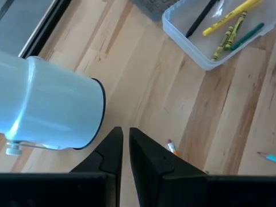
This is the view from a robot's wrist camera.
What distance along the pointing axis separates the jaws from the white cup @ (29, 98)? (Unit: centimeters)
About 8.5 cm.
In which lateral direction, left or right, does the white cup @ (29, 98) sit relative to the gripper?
Left.
